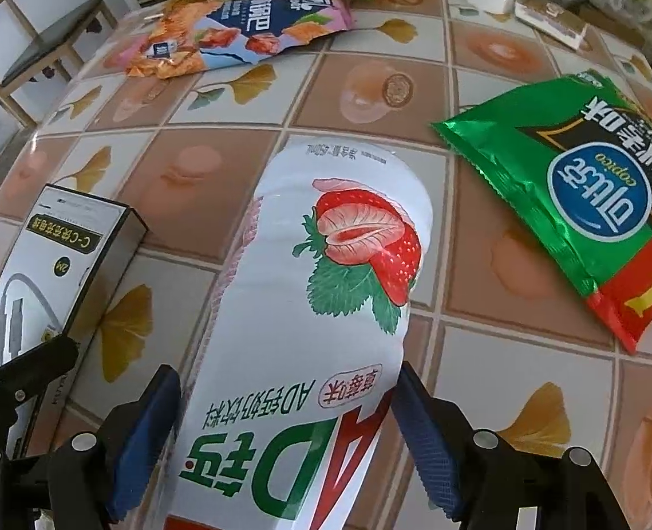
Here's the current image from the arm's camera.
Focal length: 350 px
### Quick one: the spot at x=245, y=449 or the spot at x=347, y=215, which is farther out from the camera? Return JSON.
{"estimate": "spot at x=347, y=215"}

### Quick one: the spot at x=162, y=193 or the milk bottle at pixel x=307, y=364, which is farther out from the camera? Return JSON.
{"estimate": "spot at x=162, y=193"}

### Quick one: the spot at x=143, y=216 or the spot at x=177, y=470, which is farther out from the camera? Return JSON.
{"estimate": "spot at x=143, y=216"}

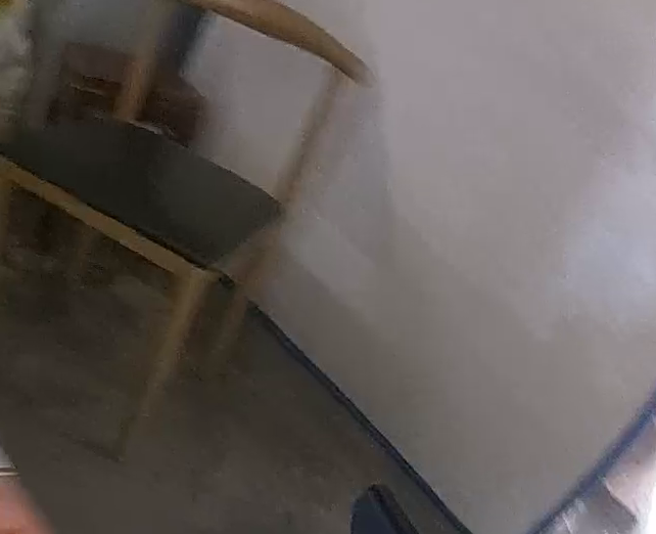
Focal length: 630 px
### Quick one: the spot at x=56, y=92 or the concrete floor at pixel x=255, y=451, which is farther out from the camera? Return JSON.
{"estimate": "spot at x=56, y=92"}

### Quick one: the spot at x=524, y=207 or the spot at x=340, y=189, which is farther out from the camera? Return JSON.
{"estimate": "spot at x=340, y=189"}

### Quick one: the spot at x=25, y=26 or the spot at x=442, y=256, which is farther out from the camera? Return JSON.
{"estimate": "spot at x=25, y=26"}

